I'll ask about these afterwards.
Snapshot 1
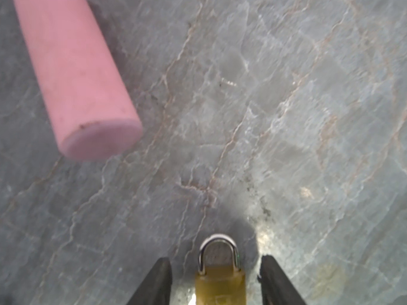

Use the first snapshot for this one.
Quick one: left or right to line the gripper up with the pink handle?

Left.

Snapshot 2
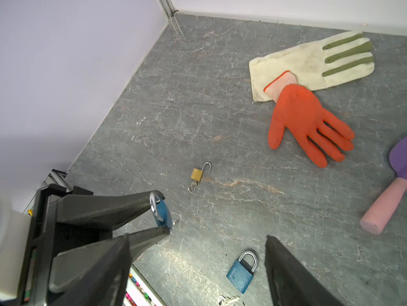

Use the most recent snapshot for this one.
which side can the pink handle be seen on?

Right.

